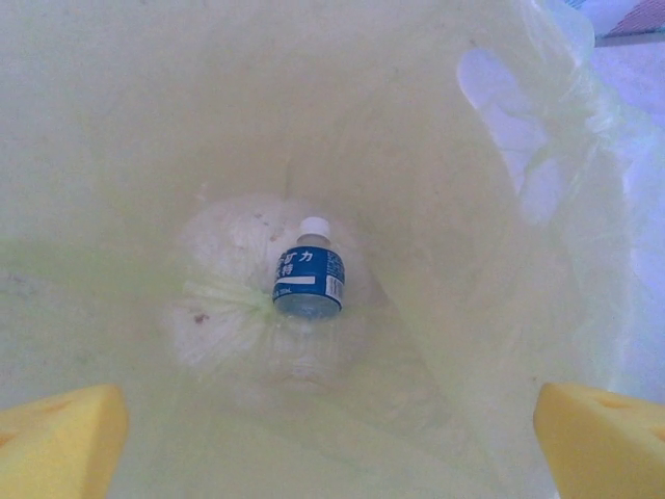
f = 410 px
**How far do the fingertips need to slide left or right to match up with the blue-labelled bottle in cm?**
left by 1.6 cm

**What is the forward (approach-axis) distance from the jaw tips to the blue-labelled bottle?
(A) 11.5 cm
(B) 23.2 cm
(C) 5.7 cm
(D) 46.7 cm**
B

